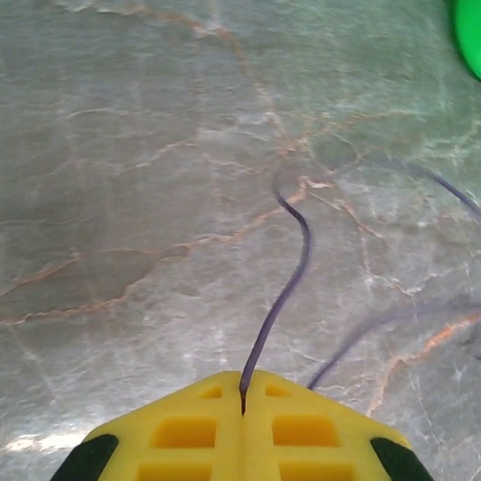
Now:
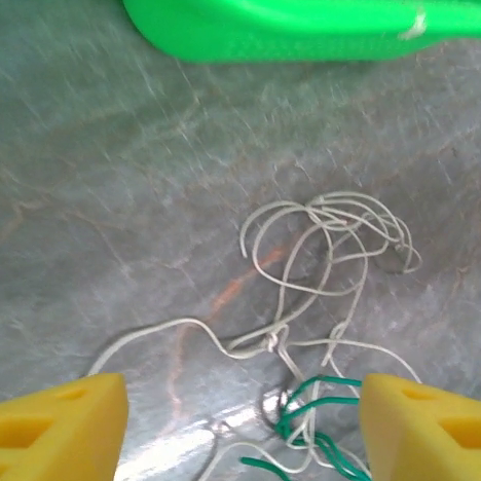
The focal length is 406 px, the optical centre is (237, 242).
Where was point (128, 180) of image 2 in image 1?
[398, 188]
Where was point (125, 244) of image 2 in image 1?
[376, 254]
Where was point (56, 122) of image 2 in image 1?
[358, 105]
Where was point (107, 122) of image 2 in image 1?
[398, 122]
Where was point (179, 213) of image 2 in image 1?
[427, 239]
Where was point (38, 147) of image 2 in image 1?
[337, 125]
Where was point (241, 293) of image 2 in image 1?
[450, 341]
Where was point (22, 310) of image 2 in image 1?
[273, 291]
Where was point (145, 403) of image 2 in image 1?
hidden
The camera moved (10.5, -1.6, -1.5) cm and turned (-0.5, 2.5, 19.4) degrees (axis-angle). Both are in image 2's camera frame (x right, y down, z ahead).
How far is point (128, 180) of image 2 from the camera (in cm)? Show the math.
Match in image 1: (398, 188)
Lens distortion: small
Without the rotation = (398, 188) rotated by (0.5, -2.5, -19.4) degrees = (351, 138)
Parallax in x = 351 - 128 = 223 px
Pixels from centre = 351 - 237 = 114 px
Depth = (focal length * move right - pixels from centre * move ahead) / parallax = (406 * 10.5 - 114 * (-1.5)) / 223 = (4263 - (-171)) / 223 = 4434 / 223 = 19.9 cm
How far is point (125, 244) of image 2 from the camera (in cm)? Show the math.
Match in image 1: (376, 254)
Lens distortion: small
Without the rotation = (376, 254) rotated by (0.5, -2.5, -19.4) degrees = (352, 207)
Parallax in x = 352 - 125 = 227 px
Pixels from centre = 352 - 237 = 115 px
Depth = (focal length * move right - pixels from centre * move ahead) / parallax = (406 * 10.5 - 115 * (-1.5)) / 227 = (4263 - (-172.5)) / 227 = 4435.5 / 227 = 19.5 cm
